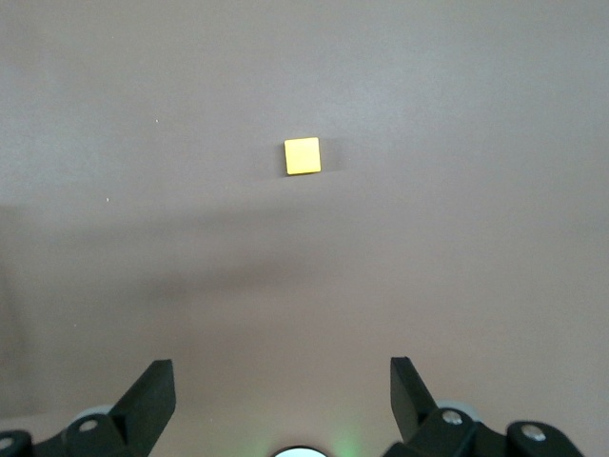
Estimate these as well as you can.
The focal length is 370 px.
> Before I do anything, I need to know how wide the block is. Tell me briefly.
Just about 5 cm.
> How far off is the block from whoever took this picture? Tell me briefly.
Maybe 56 cm.
